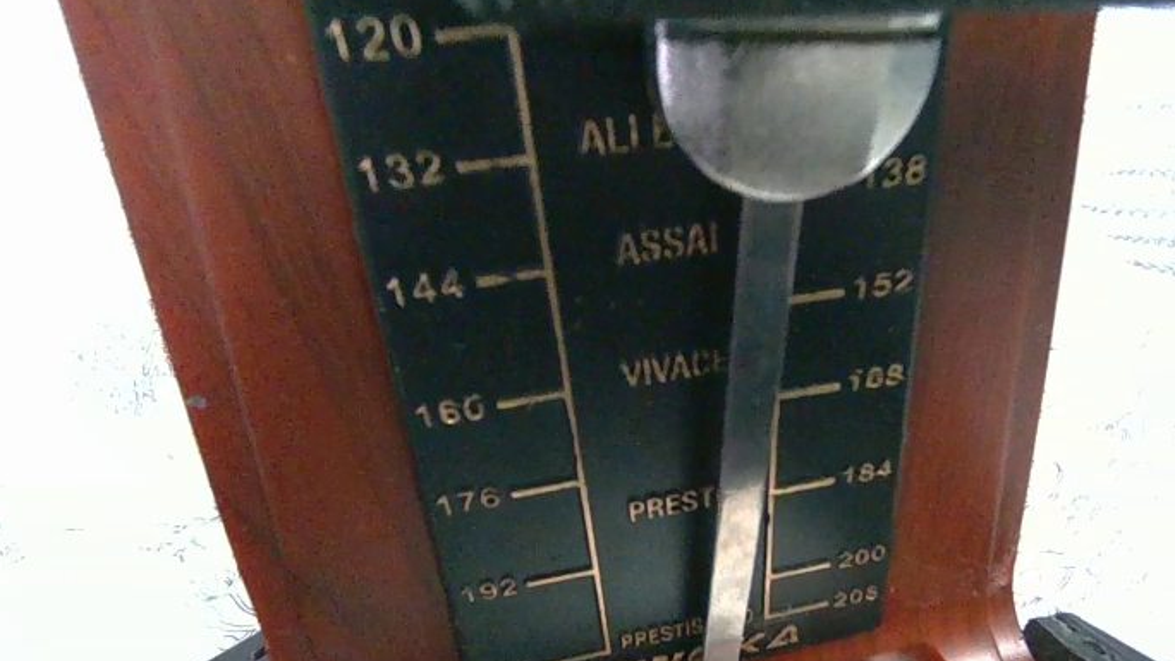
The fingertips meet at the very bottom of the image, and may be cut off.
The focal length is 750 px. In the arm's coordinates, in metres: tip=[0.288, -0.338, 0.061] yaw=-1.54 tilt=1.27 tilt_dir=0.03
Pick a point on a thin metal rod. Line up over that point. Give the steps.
Thin metal rod: pixel (772, 218)
Where the gripper would land: (685, 658)
Gap right in the picture ≈ 0.007 m
Gap up in the picture ≈ -0.001 m
Picture right, in the arm's axes = (cos(yaw), sin(yaw)) = (cos(-1.54), sin(-1.54)) = (0.031, -1.000)
Picture up, in the arm's axes = (-sin(yaw), cos(yaw)) = (1.000, 0.031)
Move = gap right · picture right + gap up · picture up = 0.007 · (0.031, -1.000) + (-0.001) · (1.000, 0.031) = (-0.001, -0.007) m
Target = tip + move = (0.288, -0.338) + (-0.001, -0.007) = (0.287, -0.345) m
Length of the move = √((-0.001)² + (-0.007)²) = 0.007 m
Already lined up (within 0.02 m)? 0.007 < 0.02, so yes
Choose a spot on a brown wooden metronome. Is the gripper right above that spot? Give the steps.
Brown wooden metronome: pixel (438, 229)
Where the gripper would land: (685, 658)
Gap right in the picture ≈ -0.016 m
Gap up in the picture ≈ -0.004 m
Picture right, in the arm's axes = (cos(yaw), sin(yaw)) = (cos(-1.54), sin(-1.54)) = (0.031, -1.000)
Picture up, in the arm's axes = (-sin(yaw), cos(yaw)) = (1.000, 0.031)
Move = gap right · picture right + gap up · picture up = -0.016 · (0.031, -1.000) + (-0.004) · (1.000, 0.031) = (-0.004, 0.016) m
Target = tip + move = (0.288, -0.338) + (-0.004, 0.016) = (0.284, -0.322) m
Length of the move = √((-0.004)² + 0.016²) = 0.016 m
Lined up (within 0.02 m)? 0.016 < 0.02, so yes
